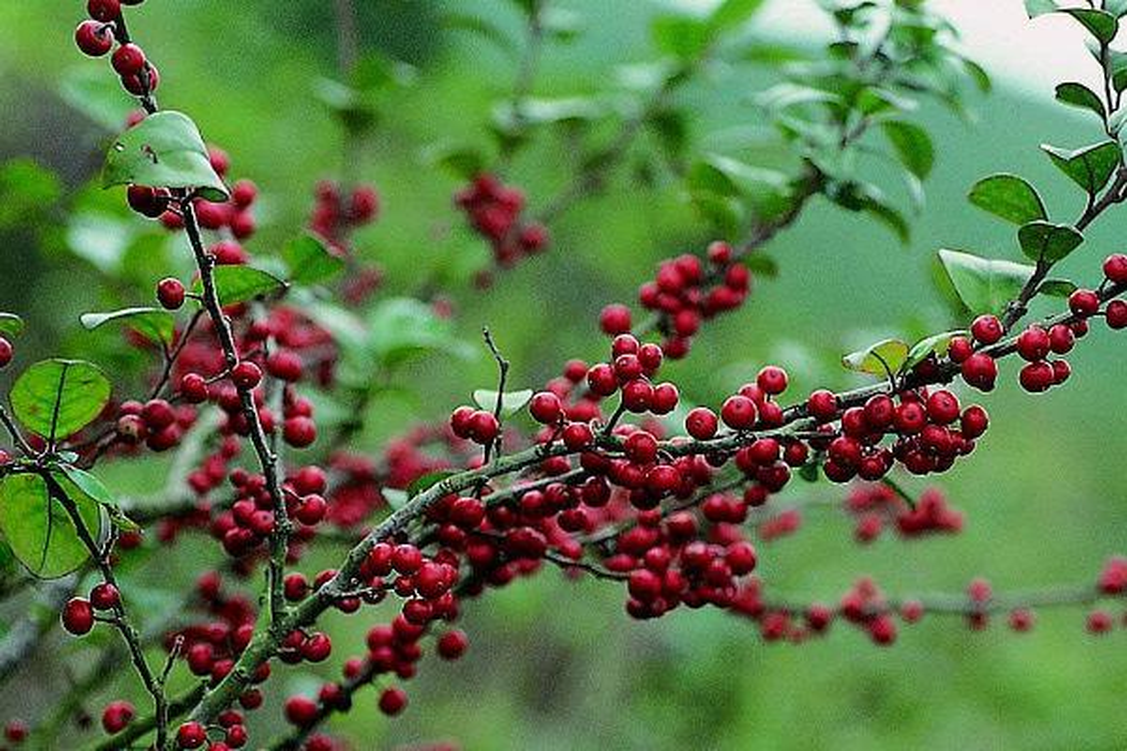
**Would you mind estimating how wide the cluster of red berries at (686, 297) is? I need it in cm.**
Approximately 1.9 centimeters

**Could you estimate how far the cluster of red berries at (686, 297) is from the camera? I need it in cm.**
Approximately 50.8 centimeters

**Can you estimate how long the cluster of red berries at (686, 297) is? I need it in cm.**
Approximately 3.8 centimeters

